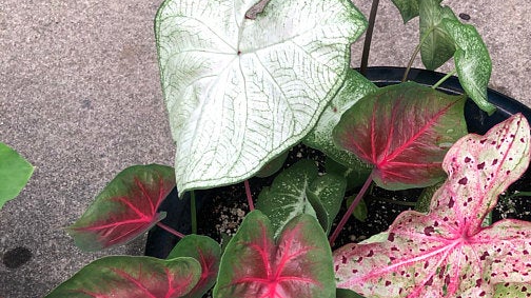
1. In this picture, how far from the camera is the pink caladium leaf at <458, 238>?
About 37.6 inches from the camera.
